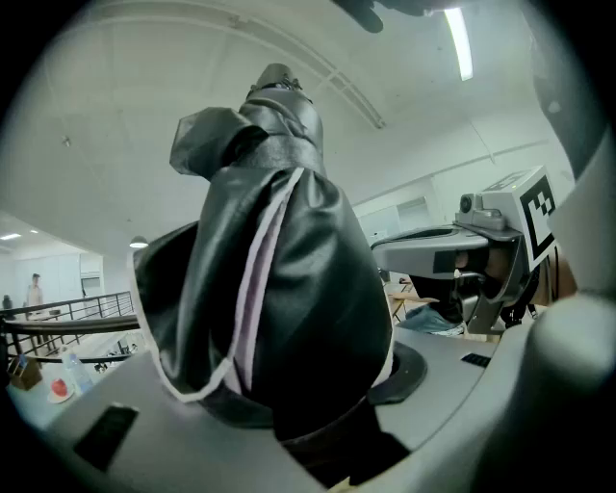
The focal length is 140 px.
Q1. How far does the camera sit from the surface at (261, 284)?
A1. ~56 millimetres.

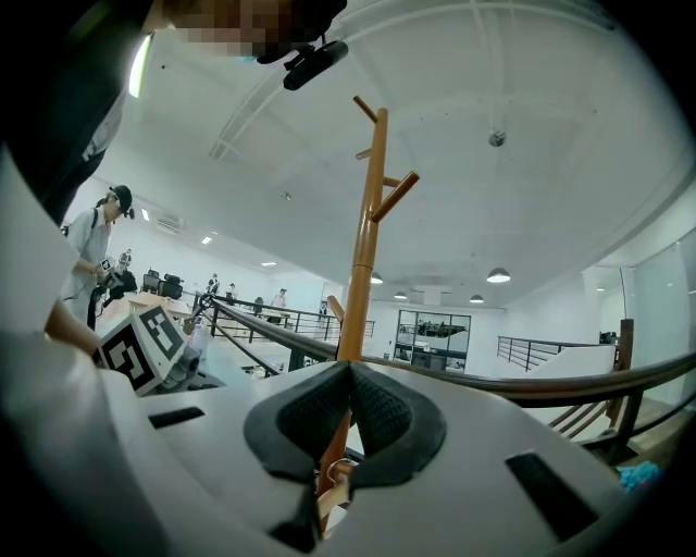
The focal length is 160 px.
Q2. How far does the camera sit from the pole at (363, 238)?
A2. ~236 millimetres.

